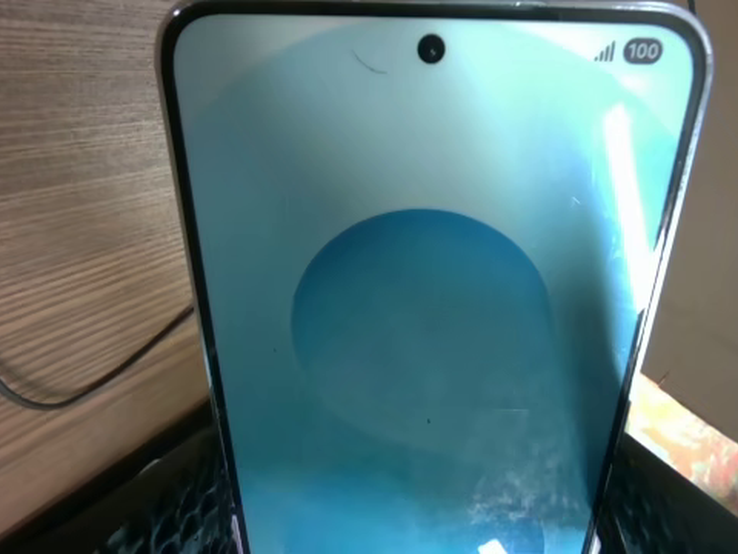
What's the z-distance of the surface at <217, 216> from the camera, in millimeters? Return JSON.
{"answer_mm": 73}
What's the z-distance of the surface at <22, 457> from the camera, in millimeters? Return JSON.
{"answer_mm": 307}
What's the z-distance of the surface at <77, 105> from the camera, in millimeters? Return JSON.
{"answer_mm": 196}
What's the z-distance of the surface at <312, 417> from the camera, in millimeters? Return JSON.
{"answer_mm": 85}
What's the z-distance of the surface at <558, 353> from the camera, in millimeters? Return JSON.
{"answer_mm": 76}
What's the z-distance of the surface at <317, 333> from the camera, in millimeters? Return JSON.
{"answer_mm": 79}
